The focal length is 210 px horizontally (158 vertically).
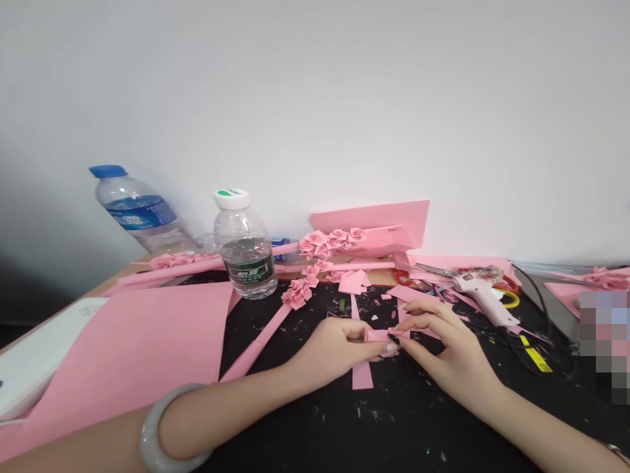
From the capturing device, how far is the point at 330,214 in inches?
14.40

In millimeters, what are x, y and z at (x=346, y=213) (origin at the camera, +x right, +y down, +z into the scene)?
(58, -54, 358)

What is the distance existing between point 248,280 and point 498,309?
0.371 metres

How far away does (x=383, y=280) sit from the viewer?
37.8 centimetres

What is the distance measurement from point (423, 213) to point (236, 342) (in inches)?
15.07

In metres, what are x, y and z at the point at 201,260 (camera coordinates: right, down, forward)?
(-0.186, 0.054, 0.381)

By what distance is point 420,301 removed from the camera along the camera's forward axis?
0.229 m

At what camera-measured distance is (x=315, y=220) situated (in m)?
0.378

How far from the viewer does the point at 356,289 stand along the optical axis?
35.1 centimetres

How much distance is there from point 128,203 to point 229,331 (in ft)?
0.897

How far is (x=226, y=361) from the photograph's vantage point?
262 mm

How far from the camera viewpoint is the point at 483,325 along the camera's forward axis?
11.18 inches

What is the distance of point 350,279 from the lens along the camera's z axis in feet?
1.201

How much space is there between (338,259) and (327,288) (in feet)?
0.348

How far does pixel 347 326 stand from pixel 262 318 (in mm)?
141

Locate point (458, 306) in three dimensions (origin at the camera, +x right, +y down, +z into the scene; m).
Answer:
(0.244, 0.158, 0.318)

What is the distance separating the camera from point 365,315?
0.311m

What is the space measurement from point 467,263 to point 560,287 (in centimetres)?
16.3
